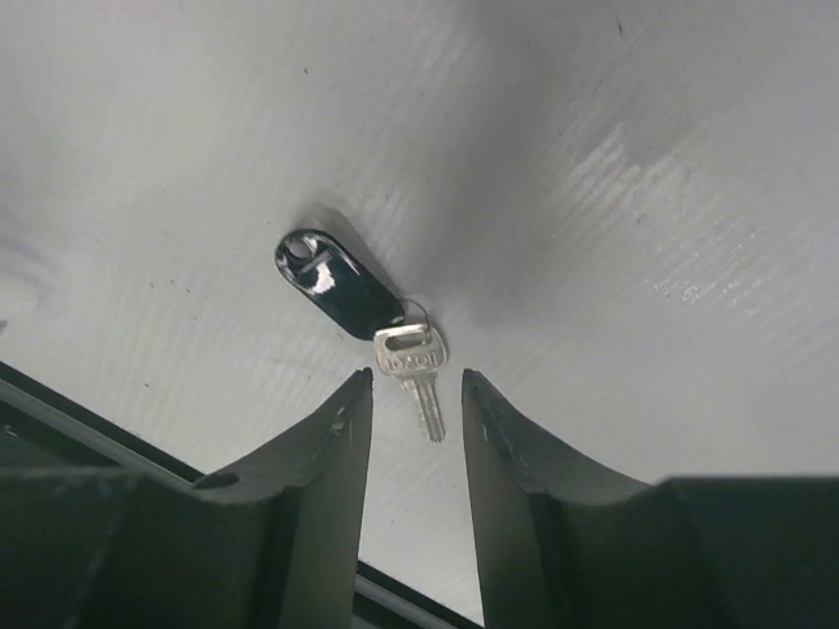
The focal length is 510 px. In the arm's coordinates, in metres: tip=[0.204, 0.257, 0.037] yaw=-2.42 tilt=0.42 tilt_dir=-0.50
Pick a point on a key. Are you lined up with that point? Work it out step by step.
Key: pixel (412, 353)
Spot straight below the gripper: (429, 337)
Error right in the picture ≈ -0.006 m
Error up in the picture ≈ -0.007 m
Picture right, in the arm's axes = (cos(yaw), sin(yaw)) = (cos(-2.42), sin(-2.42)) = (-0.751, -0.661)
Picture up, in the arm's axes = (-sin(yaw), cos(yaw)) = (0.661, -0.751)
Move = error right × picture right + error up × picture up = -0.006 × (-0.751, -0.661) + (-0.007) × (0.661, -0.751) = (0.000, 0.009) m
New position = tip + move = (0.204, 0.257) + (0.000, 0.009) = (0.204, 0.266) m
Distance to move = √(0.000² + 0.009²) = 0.009 m
Lined up (within 0.02 m)? 0.009 < 0.02, so yes
